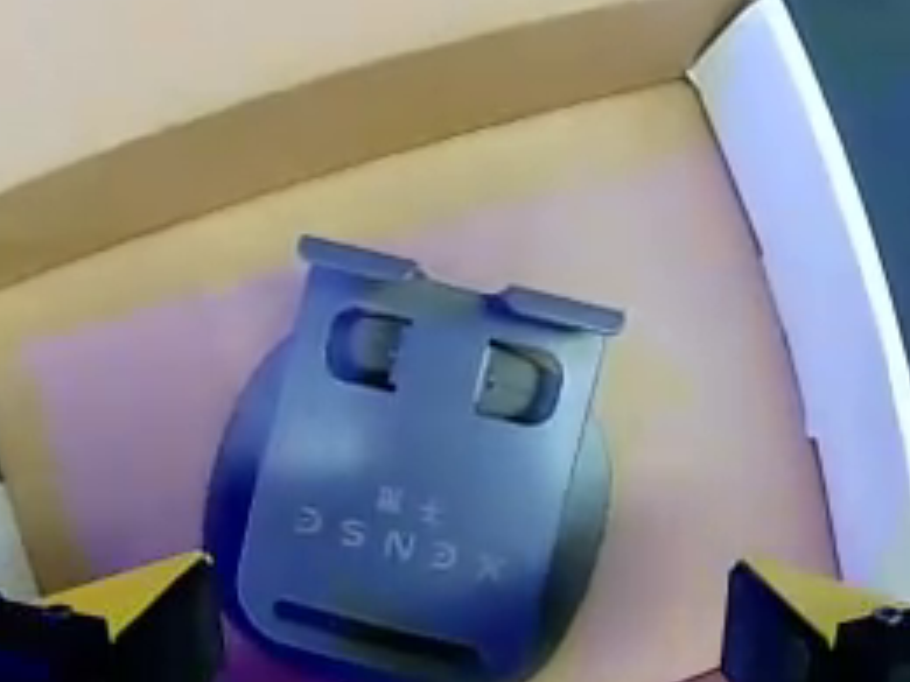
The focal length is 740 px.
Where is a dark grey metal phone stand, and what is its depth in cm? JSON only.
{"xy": [407, 512], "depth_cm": 13.0}
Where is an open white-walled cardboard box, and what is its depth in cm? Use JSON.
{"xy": [838, 327], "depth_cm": 13.0}
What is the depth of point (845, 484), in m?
0.141
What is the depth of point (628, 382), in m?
0.154
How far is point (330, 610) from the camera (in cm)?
12.8
